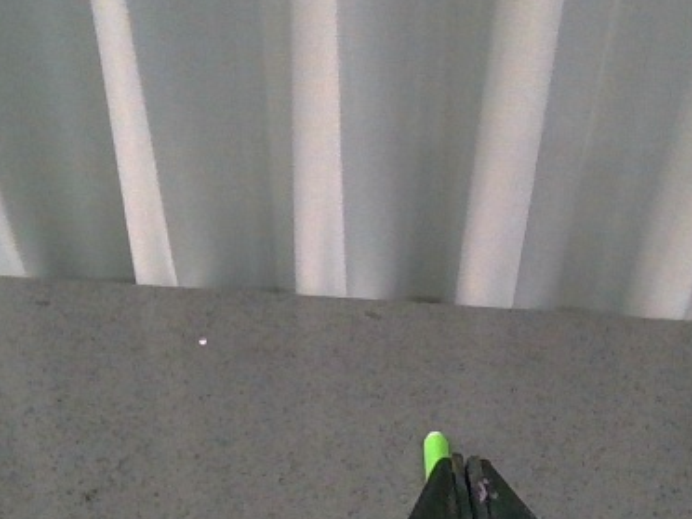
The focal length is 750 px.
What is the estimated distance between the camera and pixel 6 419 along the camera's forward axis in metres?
0.509

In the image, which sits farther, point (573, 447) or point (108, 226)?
point (108, 226)

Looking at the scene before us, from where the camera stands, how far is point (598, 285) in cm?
69.5

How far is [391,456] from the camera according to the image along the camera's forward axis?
1.574 feet

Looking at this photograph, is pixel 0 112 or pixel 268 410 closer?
pixel 268 410

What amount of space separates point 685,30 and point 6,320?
582 mm

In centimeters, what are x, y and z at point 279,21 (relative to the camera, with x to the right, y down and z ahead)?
(-4.9, -17.9, 58.4)

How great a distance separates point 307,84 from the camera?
1.899ft

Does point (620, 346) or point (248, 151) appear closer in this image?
point (620, 346)

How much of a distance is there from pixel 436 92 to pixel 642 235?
8.88 inches

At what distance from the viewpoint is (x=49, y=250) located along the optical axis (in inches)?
27.23

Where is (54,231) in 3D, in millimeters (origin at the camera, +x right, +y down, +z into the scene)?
(-262, -24, 689)

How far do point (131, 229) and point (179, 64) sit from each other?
150 mm

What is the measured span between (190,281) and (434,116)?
25.7 centimetres

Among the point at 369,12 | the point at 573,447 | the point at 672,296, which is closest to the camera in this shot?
the point at 573,447

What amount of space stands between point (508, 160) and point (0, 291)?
0.448m

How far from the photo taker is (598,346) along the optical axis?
0.603m

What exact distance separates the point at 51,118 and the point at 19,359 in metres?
0.207

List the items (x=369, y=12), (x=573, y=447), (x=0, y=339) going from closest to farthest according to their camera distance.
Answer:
(x=573, y=447) < (x=369, y=12) < (x=0, y=339)

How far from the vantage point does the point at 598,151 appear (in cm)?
61.5

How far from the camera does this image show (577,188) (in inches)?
24.42

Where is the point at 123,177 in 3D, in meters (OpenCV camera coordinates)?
(-0.180, -0.065, 0.622)

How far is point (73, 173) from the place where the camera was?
26.35 inches
